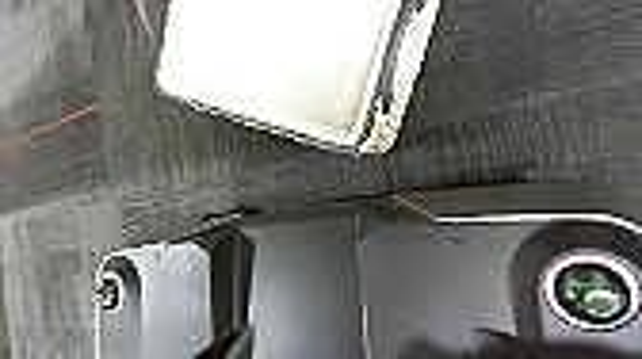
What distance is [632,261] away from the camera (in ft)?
0.757

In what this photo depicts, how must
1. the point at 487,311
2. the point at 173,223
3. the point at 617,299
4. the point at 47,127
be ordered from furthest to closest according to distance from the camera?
the point at 47,127
the point at 173,223
the point at 487,311
the point at 617,299

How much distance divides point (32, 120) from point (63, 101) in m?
0.173

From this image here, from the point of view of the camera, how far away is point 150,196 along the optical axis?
0.825 metres

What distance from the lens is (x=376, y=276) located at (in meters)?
0.315

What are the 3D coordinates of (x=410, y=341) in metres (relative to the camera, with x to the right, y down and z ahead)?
(0.088, 0.142, 0.296)

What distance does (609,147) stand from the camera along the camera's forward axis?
17.34 inches

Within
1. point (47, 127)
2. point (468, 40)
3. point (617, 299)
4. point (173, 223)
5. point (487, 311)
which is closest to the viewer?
point (617, 299)

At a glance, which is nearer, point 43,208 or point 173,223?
point 173,223

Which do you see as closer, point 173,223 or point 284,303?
point 284,303

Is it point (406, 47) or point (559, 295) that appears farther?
point (406, 47)

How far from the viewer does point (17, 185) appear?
1087mm

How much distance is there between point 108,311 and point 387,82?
0.494 m

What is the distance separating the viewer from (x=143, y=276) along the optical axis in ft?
1.509

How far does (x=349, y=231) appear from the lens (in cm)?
37.5

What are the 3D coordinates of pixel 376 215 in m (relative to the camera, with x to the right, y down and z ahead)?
(0.067, 0.035, 0.349)

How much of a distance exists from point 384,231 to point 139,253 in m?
0.353

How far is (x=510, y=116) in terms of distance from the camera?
492mm

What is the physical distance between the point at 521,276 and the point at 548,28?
0.392 meters

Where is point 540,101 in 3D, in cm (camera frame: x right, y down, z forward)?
(32.7, -11.6, 47.4)

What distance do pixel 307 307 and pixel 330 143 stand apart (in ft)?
0.668

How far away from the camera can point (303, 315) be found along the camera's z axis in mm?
384

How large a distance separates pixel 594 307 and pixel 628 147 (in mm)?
328
